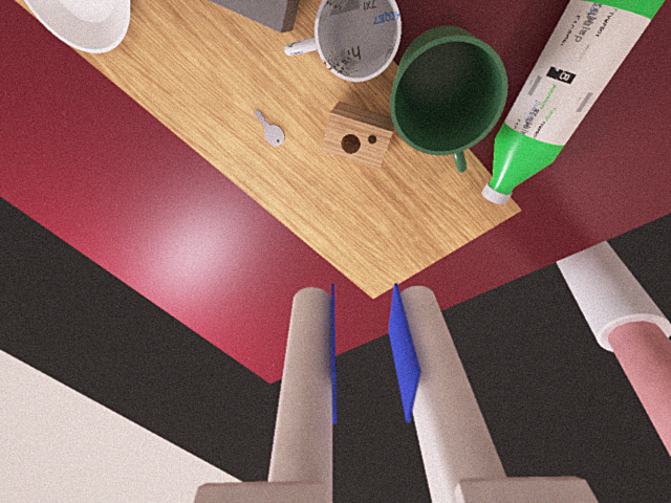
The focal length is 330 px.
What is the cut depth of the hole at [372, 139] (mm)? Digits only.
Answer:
16
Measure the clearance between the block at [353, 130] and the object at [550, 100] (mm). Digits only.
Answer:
110
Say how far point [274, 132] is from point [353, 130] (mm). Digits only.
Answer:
124
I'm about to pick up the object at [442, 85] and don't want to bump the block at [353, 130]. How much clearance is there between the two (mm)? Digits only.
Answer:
18
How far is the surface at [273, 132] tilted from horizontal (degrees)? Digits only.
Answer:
1
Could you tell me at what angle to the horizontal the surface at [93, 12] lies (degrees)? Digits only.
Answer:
0
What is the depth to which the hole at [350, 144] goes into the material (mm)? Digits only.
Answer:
37
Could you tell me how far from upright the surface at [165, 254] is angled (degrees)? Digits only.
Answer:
90
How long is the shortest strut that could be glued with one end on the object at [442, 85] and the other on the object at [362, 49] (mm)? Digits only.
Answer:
9
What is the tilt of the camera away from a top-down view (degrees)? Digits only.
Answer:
39
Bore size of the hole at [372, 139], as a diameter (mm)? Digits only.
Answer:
10
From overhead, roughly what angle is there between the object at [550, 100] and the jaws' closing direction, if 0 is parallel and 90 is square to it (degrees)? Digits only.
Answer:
77
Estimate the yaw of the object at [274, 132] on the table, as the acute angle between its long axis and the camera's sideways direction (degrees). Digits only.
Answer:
64
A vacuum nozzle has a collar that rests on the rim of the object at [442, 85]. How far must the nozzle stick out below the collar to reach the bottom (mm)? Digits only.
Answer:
112
